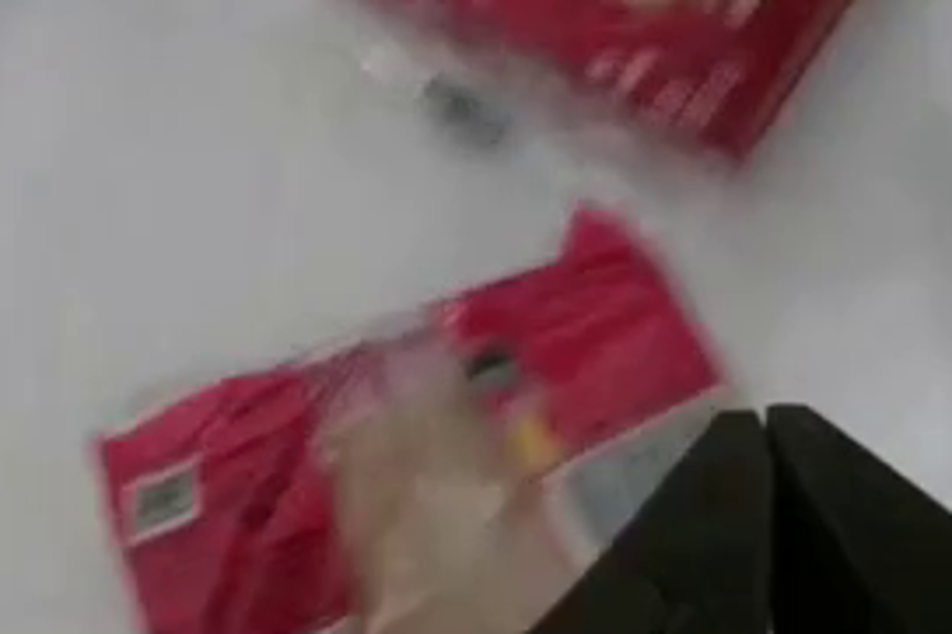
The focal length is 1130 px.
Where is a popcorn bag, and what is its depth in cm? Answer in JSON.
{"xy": [372, 495], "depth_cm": 18.7}
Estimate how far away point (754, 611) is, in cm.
6.6
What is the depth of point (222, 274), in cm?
22.4
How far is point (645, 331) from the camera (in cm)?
20.7
